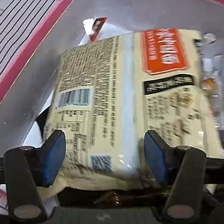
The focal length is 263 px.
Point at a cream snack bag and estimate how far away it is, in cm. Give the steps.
Location: (134, 86)
Endpoints: (44, 130), (208, 94)
Size in the image = sqrt((208 - 44)^2 + (130 - 94)^2) = 168 px
True size: about 12.7 cm
Depth = focal length * true size / size in the image = 263 * 12.7 / 168 = 19.9 cm
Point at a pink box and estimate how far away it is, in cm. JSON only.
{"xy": [36, 41], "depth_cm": 23.2}
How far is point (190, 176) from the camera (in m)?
0.08
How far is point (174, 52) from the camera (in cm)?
21.8
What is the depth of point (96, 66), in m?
0.23
